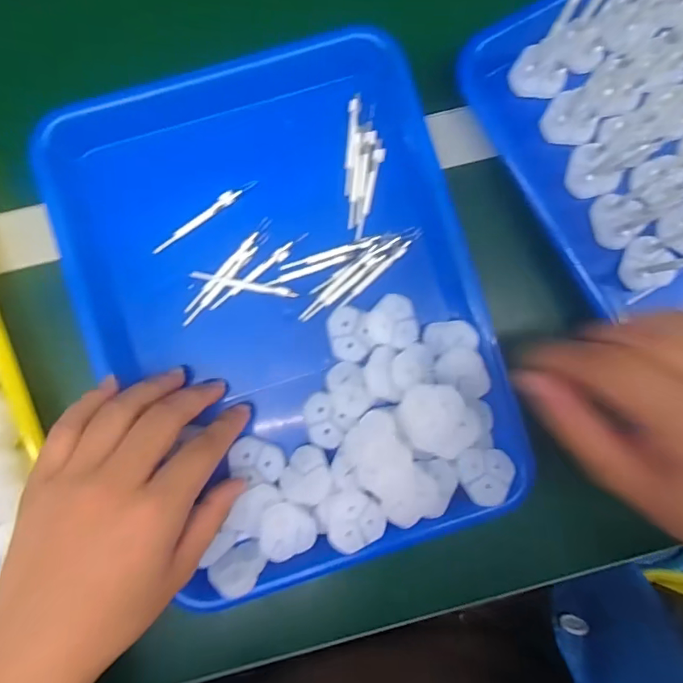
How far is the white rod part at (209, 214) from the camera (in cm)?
33.8
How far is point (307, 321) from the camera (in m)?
0.31
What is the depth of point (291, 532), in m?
0.32
